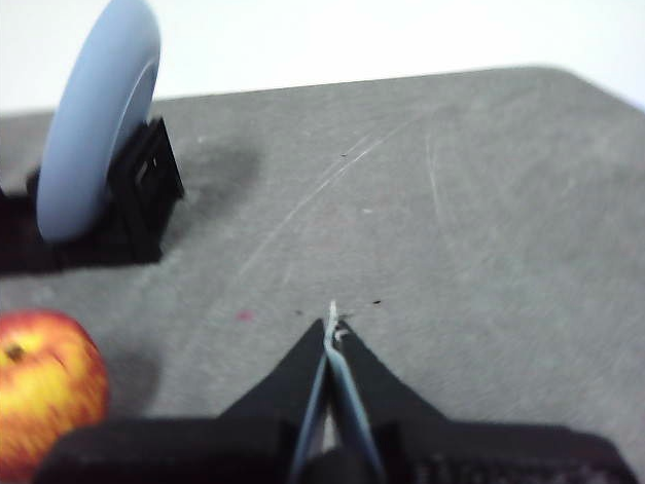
relative depth pixel (120, 165) wrt pixel (166, 395): 6.8 cm.
nearer to lens (pixel (467, 19) / pixel (405, 321)): Pixel (405, 321).
distance between pixel (481, 125) and pixel (405, 321): 34.2 cm.
camera-nearest of pixel (543, 421) and pixel (481, 125): Pixel (543, 421).
